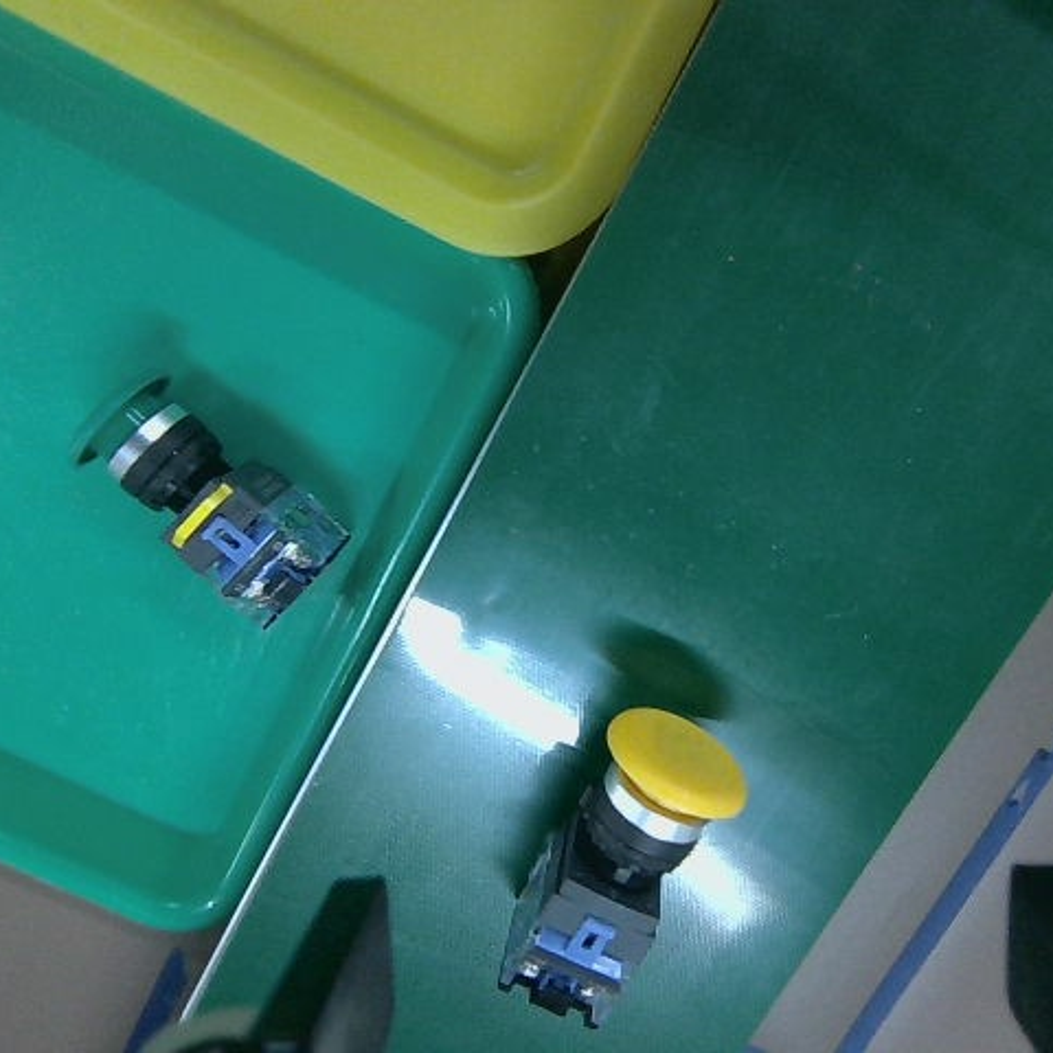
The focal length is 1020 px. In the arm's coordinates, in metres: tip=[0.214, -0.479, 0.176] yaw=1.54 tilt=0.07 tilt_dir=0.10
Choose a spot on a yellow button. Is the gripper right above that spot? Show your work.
Yellow button: at (672, 757)
Spot straight below the gripper: (657, 665)
Error right in the picture ≈ 0.003 m
Error up in the picture ≈ -0.017 m
Picture right, in the arm's axes = (cos(yaw), sin(yaw)) = (cos(1.54), sin(1.54)) = (0.031, 1.000)
Picture up, in the arm's axes = (-sin(yaw), cos(yaw)) = (-1.000, 0.031)
Move = error right · picture right + error up · picture up = 0.003 · (0.031, 1.000) + (-0.017) · (-1.000, 0.031) = (0.017, 0.002) m
New position = tip + move = (0.214, -0.479) + (0.017, 0.002) = (0.231, -0.477) m
Distance to move = √(0.017² + 0.002²) = 0.017 m
Lined up (within 0.02 m)? 0.017 < 0.02, so yes
